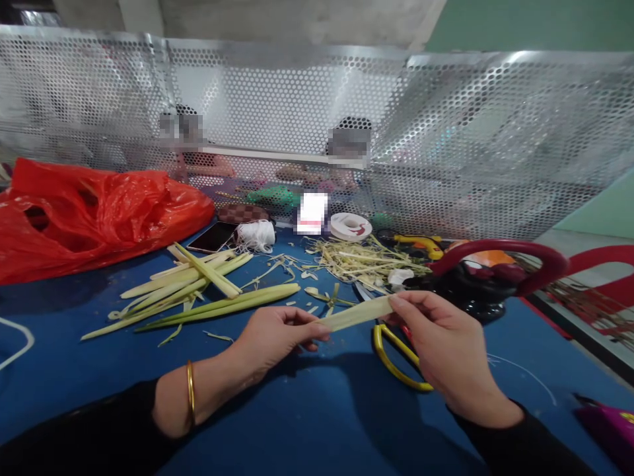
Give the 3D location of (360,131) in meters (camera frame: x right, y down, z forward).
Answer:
(0.092, -0.317, 0.490)

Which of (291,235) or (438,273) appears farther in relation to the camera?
(291,235)

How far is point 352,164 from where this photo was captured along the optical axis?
536 mm

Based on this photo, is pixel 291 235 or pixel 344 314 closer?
pixel 344 314

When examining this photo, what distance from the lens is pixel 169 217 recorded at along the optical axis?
14.59 inches

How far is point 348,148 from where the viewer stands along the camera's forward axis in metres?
0.510

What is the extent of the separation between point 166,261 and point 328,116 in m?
0.557

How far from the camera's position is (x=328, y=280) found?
0.433 metres

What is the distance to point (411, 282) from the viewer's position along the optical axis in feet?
1.300

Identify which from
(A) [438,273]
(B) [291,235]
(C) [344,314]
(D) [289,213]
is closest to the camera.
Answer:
(C) [344,314]

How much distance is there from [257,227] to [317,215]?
0.198m

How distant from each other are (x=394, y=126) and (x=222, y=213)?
48.5 centimetres

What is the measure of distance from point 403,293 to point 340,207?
409 mm

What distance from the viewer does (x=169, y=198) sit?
0.377 meters

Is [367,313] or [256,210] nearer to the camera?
[367,313]

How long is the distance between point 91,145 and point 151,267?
0.527m

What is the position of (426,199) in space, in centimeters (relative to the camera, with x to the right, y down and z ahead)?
(26.4, -12.7, 58.3)

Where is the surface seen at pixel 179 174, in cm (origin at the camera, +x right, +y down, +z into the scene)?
(-38.6, -24.2, 51.4)

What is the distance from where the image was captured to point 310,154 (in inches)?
20.44

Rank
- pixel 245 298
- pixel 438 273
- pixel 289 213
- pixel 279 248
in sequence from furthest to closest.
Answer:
pixel 289 213 > pixel 279 248 > pixel 438 273 > pixel 245 298

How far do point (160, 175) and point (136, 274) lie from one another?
26.5cm

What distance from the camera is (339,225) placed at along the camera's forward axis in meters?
0.563

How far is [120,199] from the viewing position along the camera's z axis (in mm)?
246
